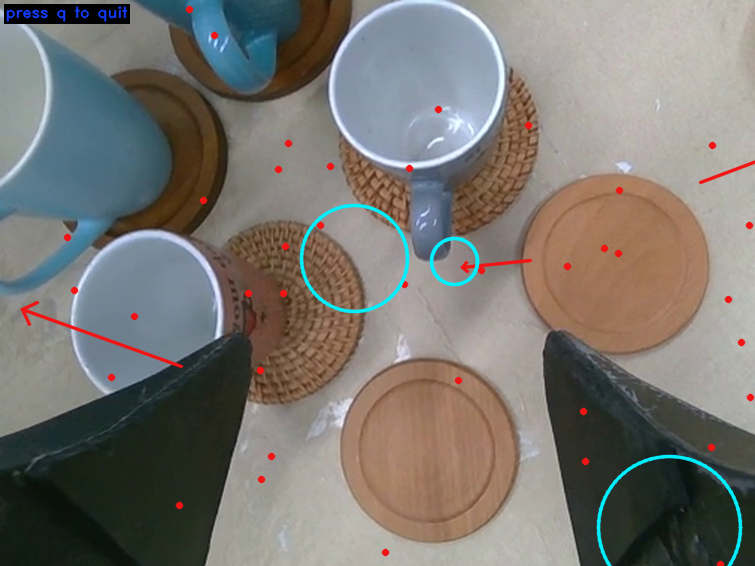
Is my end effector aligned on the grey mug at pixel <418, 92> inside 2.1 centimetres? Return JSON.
{"value": false}

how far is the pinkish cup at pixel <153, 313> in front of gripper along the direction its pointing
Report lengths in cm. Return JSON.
{"value_cm": 7.8}

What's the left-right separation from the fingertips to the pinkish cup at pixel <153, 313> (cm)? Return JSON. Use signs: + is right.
{"right_cm": -11.9}

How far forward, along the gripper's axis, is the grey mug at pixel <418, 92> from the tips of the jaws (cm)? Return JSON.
{"value_cm": 16.7}

